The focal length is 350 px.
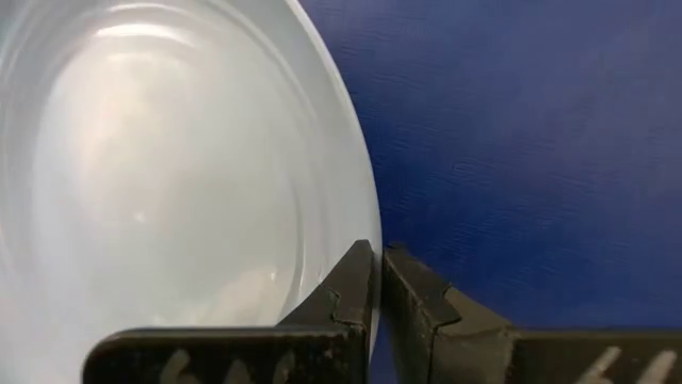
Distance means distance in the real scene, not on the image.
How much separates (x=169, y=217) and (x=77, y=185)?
46 mm

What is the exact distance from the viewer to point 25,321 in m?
0.16

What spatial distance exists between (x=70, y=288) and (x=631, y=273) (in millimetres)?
236

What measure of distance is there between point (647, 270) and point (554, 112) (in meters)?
0.07

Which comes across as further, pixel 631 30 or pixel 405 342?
pixel 631 30

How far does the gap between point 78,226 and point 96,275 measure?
2.4 cm

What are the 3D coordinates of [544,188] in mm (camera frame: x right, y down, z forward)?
(78, -3, 134)

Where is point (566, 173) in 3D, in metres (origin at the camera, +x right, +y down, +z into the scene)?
(0.086, -0.009, 0.132)

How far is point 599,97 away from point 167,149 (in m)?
0.17

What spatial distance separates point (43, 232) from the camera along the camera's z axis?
15.5 cm

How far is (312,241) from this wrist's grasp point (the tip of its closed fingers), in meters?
0.04

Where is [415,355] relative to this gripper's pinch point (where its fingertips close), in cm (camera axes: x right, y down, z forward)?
(0.4, 1.3, -4.1)

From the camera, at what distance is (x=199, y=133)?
14.0 cm

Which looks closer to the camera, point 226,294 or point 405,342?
point 405,342

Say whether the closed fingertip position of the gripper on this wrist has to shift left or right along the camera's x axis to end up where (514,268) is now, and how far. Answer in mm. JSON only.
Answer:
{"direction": "right", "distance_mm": 59}

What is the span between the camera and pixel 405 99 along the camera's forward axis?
148 mm

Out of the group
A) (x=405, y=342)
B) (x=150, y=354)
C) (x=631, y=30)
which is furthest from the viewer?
(x=631, y=30)

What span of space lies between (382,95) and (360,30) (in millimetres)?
31

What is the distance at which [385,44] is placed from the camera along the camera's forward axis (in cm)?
14.9

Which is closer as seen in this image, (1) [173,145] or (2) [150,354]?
(2) [150,354]

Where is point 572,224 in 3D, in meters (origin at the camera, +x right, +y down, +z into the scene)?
(0.088, 0.011, 0.132)

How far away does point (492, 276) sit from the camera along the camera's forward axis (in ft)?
0.47

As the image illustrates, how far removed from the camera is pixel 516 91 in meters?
0.14

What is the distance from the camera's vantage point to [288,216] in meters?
0.14

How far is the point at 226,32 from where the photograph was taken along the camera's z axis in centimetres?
13.2

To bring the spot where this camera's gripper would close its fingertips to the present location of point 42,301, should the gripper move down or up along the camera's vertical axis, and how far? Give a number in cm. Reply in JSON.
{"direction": "down", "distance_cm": 3.0}

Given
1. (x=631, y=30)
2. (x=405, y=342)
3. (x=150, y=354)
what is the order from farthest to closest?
(x=631, y=30)
(x=405, y=342)
(x=150, y=354)
